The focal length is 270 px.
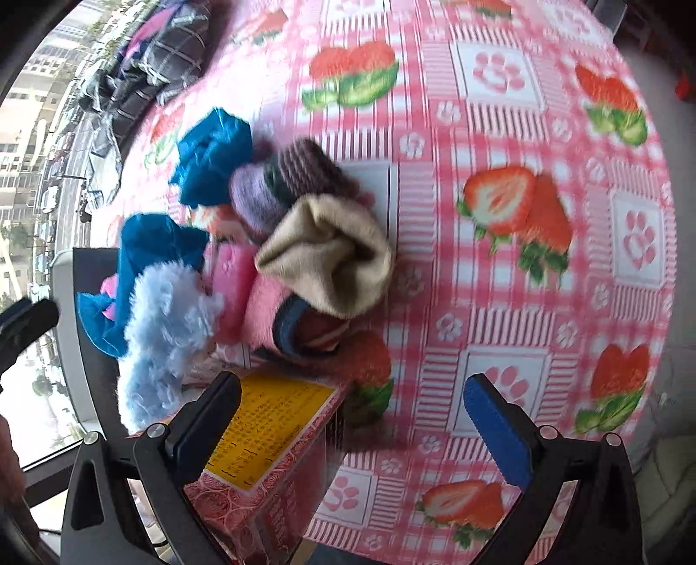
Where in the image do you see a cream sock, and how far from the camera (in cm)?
[330, 256], 13.8 cm

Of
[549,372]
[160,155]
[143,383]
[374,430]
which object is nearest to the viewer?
[143,383]

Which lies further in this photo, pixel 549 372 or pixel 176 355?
pixel 549 372

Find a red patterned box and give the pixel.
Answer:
(269, 491)

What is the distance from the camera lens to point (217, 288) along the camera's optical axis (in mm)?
153

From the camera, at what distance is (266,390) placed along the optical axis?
162 mm

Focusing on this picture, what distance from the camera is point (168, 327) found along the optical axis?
125 millimetres

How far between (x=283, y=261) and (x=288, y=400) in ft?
0.276

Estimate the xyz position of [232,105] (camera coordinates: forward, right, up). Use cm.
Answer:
(19.4, -11.6, 18.7)

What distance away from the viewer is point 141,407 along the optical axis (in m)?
0.119

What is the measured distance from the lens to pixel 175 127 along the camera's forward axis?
21.7 cm

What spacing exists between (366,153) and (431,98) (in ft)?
0.223

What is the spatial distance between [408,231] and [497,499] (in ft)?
0.810

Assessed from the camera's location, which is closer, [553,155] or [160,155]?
[553,155]

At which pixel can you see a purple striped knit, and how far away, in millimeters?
[287, 182], 137 millimeters

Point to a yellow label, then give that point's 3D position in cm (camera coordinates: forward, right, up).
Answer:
[265, 434], at (11.7, -4.3, -6.9)

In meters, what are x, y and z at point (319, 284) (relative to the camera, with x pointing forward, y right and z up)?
(0.135, -0.016, 0.007)

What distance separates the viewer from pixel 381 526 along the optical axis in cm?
19.2

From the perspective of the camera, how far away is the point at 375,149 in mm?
168

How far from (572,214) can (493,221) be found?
0.066m

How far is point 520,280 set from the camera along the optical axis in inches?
5.96
